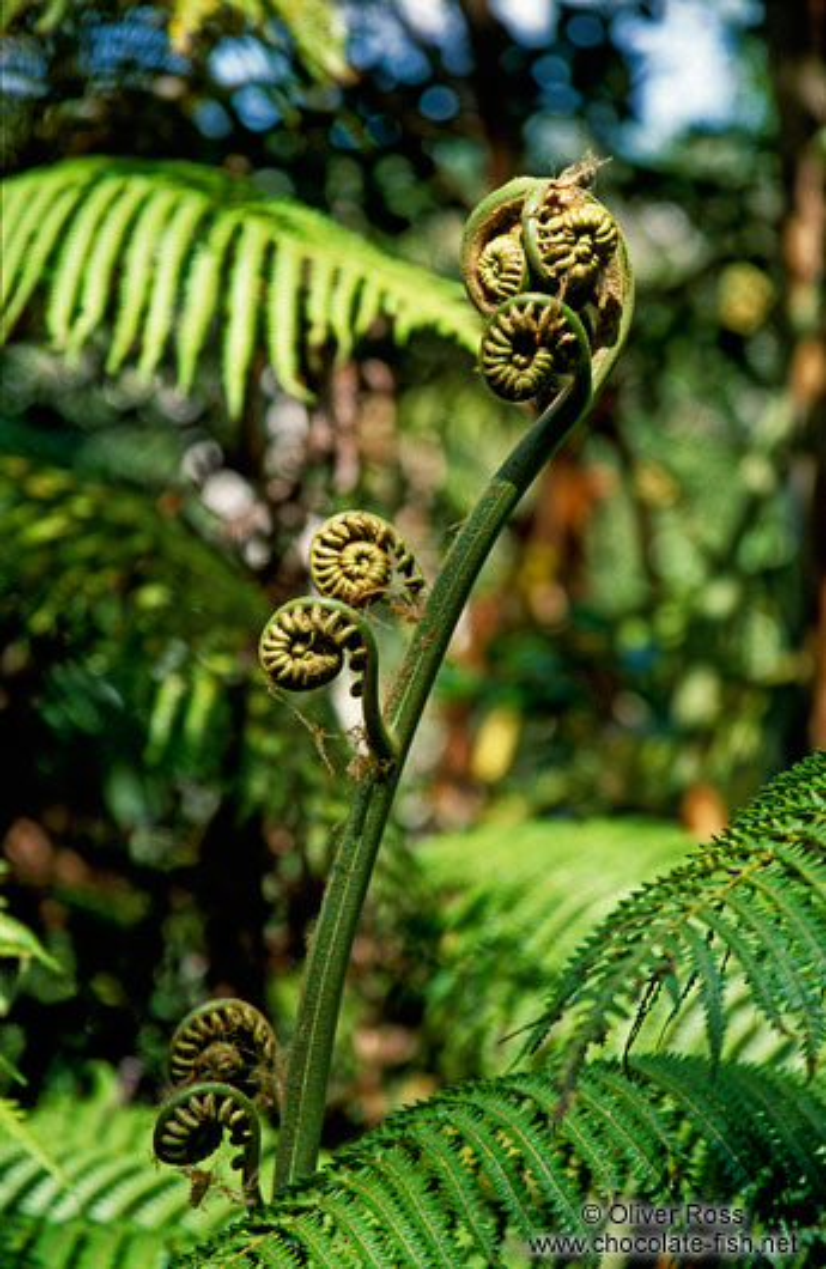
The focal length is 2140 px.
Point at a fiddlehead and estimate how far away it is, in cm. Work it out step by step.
Pixel: (561, 401)
Edge pixels: (274, 1184), (590, 164)
Apparent span = √((590 − 274)² + (1184 − 164)²) = 1068 px
True span ≈ 40.2 cm
Depth = focal length × true span ÷ apparent span = 2140 × 40.2 ÷ 1068 = 80.6 cm
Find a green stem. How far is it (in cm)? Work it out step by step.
Pixel: (381, 791)
Edge pixels: (274, 1193), (568, 310)
Apparent span = √((568 − 274)² + (1193 − 310)²) = 931 px
True span ≈ 35.0 cm
Depth = focal length × true span ÷ apparent span = 2140 × 35.0 ÷ 931 = 80.5 cm
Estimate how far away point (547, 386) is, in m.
0.815
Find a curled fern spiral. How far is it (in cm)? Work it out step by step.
Pixel: (547, 283)
Edge pixels: (542, 405), (549, 180)
Apparent span = √((549 − 542)² + (405 − 180)²) = 225 px
True span ≈ 8.5 cm
Depth = focal length × true span ÷ apparent span = 2140 × 8.5 ÷ 225 = 80.8 cm
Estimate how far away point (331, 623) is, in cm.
78.7
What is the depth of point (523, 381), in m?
0.802
